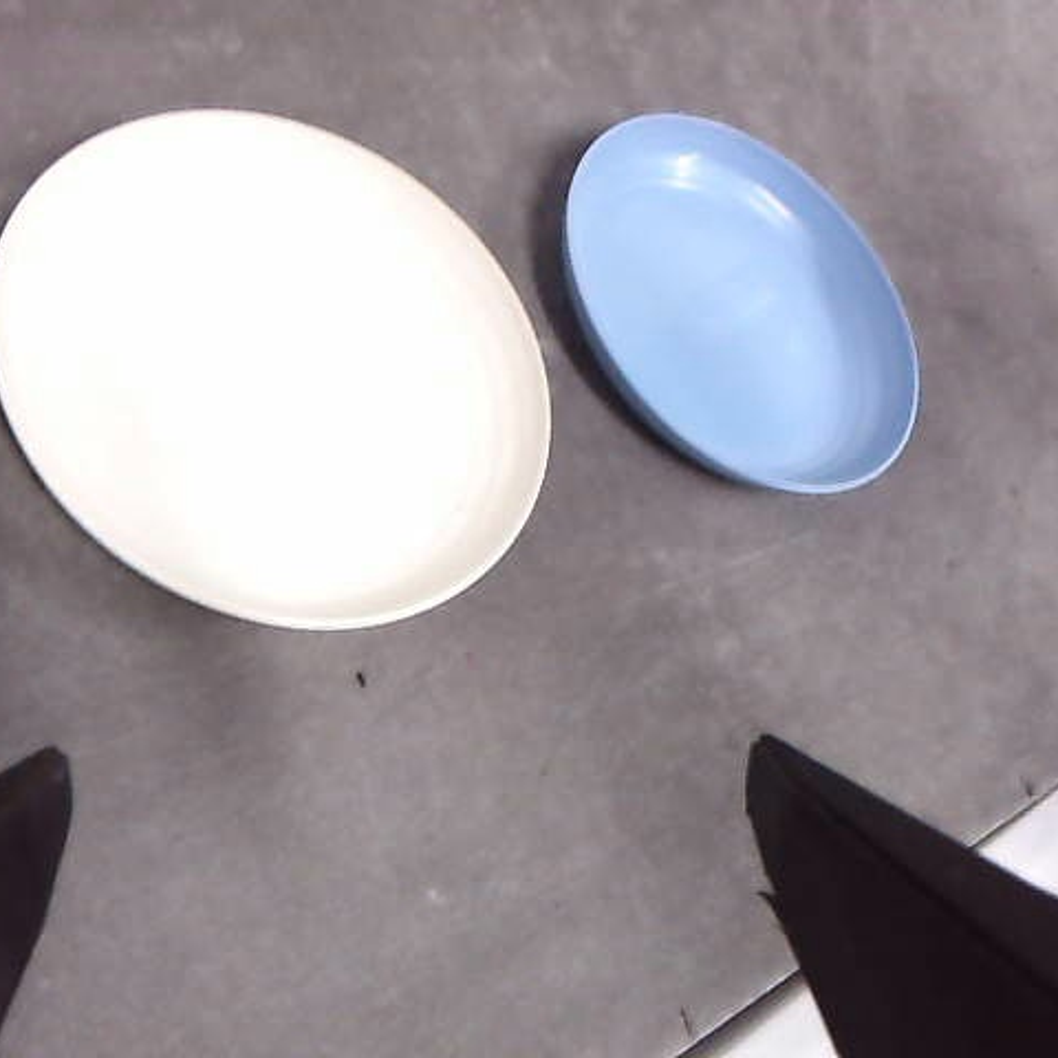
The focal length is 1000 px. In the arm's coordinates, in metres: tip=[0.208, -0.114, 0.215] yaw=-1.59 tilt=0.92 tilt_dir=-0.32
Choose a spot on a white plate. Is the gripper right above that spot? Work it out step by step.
White plate: pixel (267, 364)
Where the gripper would land: (166, 951)
Error right in the picture ≈ 0.011 m
Error up in the picture ≈ 0.199 m
Picture right, in the arm's axes = (cos(yaw), sin(yaw)) = (cos(-1.59), sin(-1.59)) = (-0.019, -1.000)
Picture up, in the arm's axes = (-sin(yaw), cos(yaw)) = (1.000, -0.019)
Move = error right · picture right + error up · picture up = 0.011 · (-0.019, -1.000) + 0.199 · (1.000, -0.019) = (0.199, -0.015) m
Target = tip + move = (0.208, -0.114) + (0.199, -0.015) = (0.407, -0.129) m
Distance to move = √(0.199² + (-0.015)²) = 0.200 m
Lined up (within 0.02 m)? 0.200 ≥ 0.02, so no
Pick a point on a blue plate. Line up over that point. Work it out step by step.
Blue plate: pixel (741, 298)
Where the gripper would land: (166, 951)
Error right in the picture ≈ 0.244 m
Error up in the picture ≈ 0.306 m
Picture right, in the arm's axes = (cos(yaw), sin(yaw)) = (cos(-1.59), sin(-1.59)) = (-0.019, -1.000)
Picture up, in the arm's axes = (-sin(yaw), cos(yaw)) = (1.000, -0.019)
Move = error right · picture right + error up · picture up = 0.244 · (-0.019, -1.000) + 0.306 · (1.000, -0.019) = (0.301, -0.250) m
Target = tip + move = (0.208, -0.114) + (0.301, -0.250) = (0.509, -0.364) m
Distance to move = √(0.301² + (-0.250)²) = 0.391 m
Already lined up (within 0.02 m)? 0.391 ≥ 0.02, so no
